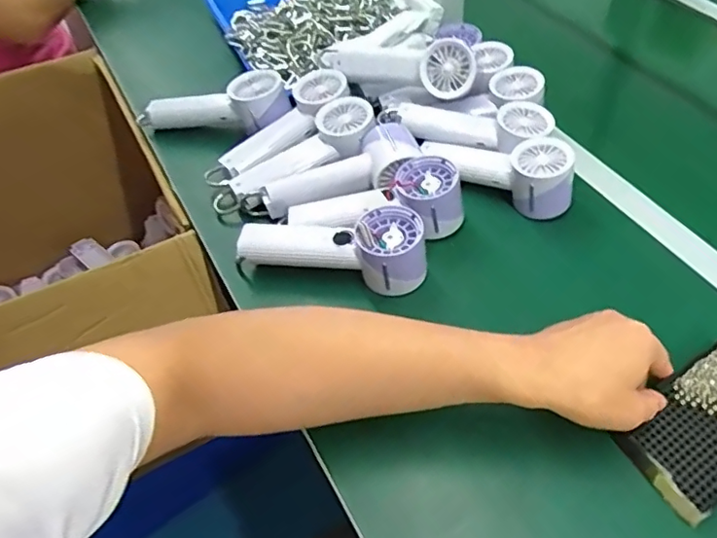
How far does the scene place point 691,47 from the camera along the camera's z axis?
95.9 centimetres

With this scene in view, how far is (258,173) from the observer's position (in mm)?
615

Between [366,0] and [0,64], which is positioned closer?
[366,0]

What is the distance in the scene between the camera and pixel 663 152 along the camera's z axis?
3.438ft

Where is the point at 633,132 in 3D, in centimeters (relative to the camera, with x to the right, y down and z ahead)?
(55.9, -27.7, 105.3)

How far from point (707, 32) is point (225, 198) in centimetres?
89.1

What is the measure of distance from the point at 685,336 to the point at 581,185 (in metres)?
0.18

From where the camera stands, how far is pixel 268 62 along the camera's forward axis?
0.74 meters

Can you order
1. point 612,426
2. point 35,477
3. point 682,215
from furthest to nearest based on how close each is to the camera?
point 682,215 > point 612,426 > point 35,477

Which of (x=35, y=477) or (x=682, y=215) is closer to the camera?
(x=35, y=477)

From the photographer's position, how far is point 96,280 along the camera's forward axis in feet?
1.99

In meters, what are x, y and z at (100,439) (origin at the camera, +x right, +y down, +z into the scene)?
(-0.134, 0.091, 0.316)

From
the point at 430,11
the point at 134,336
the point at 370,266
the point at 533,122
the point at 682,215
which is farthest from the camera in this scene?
the point at 682,215

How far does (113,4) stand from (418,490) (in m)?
0.97

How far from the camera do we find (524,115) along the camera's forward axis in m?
0.60

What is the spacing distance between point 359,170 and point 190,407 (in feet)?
0.99

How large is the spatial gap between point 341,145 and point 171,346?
1.012 feet

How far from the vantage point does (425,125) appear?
2.057 feet

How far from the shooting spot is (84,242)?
1088 mm

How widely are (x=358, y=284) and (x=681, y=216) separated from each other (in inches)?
34.28

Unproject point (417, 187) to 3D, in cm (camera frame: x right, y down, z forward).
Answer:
(6.2, -8.3, 55.7)

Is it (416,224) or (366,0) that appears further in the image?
(366,0)

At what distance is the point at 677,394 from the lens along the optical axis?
419mm
